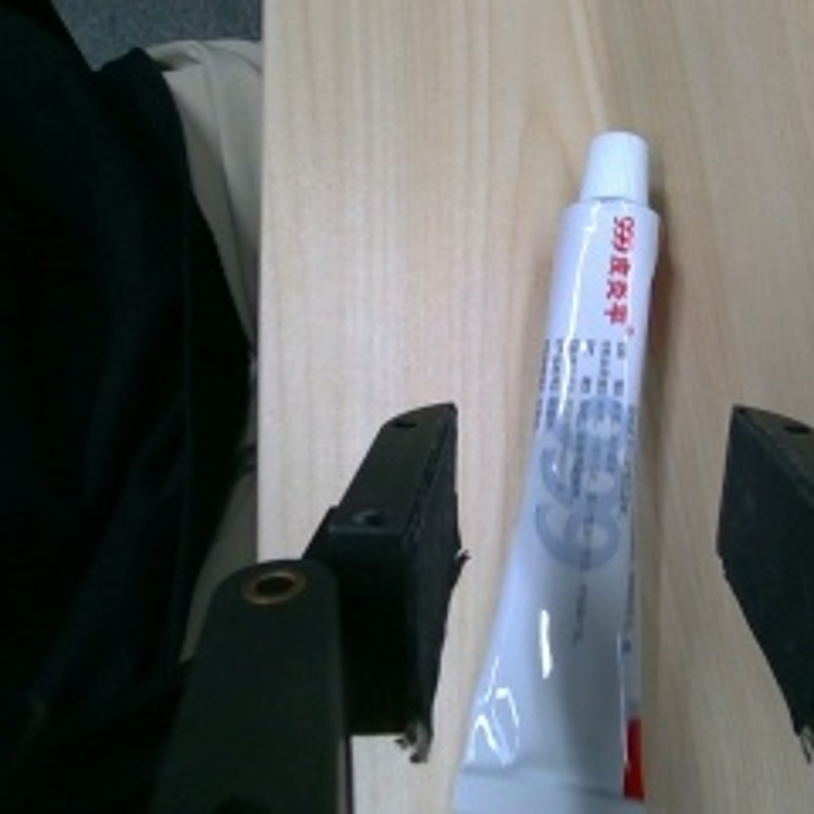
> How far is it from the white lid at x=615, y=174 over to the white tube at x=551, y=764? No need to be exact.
0.12 m
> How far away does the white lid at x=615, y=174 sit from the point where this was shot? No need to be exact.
0.15 m
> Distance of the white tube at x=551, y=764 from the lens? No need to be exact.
0.14 m
